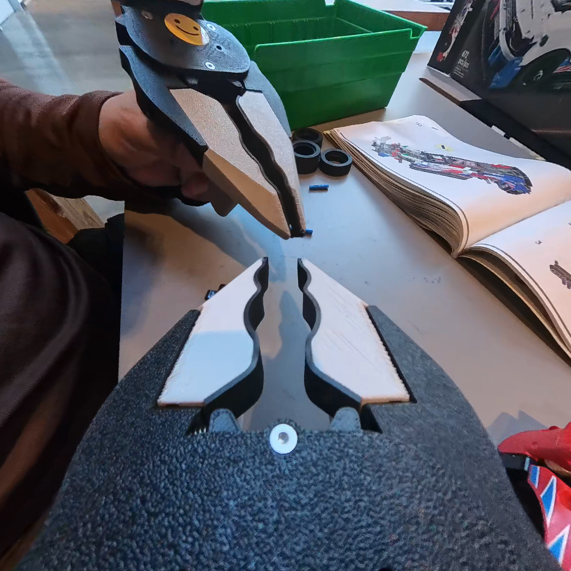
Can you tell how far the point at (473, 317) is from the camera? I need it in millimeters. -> 212 millimetres
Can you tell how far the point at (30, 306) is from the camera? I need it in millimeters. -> 191 millimetres
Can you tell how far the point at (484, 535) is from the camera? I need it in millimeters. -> 40 millimetres
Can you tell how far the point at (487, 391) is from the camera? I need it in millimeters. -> 178 millimetres
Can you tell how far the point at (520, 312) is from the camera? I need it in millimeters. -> 217 millimetres
